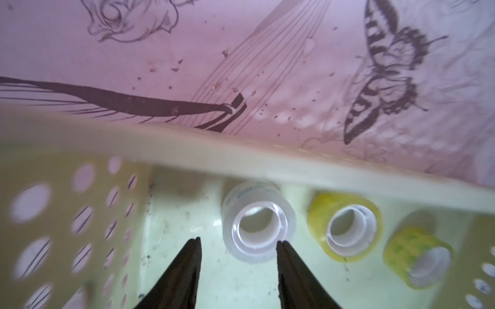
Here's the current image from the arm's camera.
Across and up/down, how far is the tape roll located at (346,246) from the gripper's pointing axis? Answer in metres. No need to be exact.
The gripper should go 0.08 m to the right and 0.03 m down.

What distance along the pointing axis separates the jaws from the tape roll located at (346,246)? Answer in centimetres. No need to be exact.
About 2 cm, forward only.

